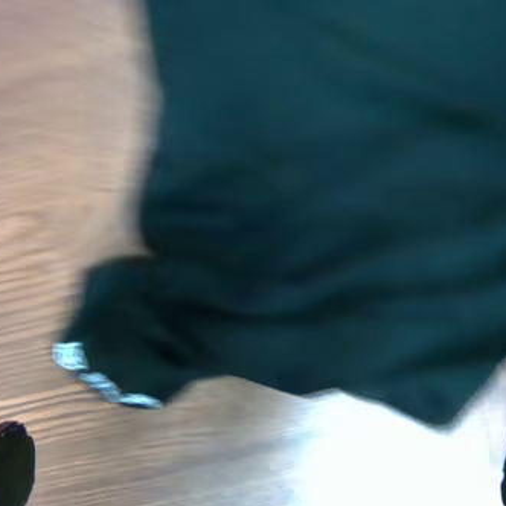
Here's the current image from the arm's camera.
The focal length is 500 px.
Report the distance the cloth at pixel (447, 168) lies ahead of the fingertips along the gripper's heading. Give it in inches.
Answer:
10.2 inches
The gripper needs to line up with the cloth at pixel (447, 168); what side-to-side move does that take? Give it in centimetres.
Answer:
Right: 11.7 centimetres
